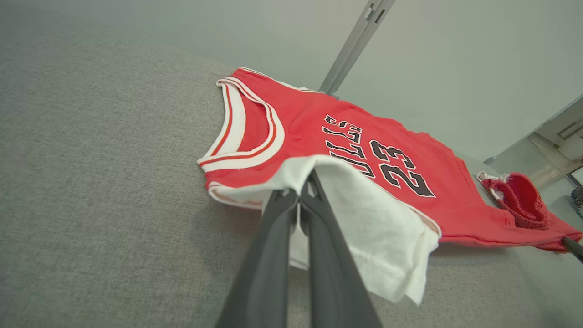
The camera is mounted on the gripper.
Pixel column 166, row 262 sits 5.1 in from the camera.
The estimated depth of pixel column 89, row 243 from the camera is 4.7 in.
In the depth comparison of pixel column 392, row 177 and pixel column 100, row 133, the closer one is pixel column 100, row 133.
Of pixel column 418, row 104 and pixel column 478, row 139, the more distant from the viewpoint is pixel column 478, row 139.
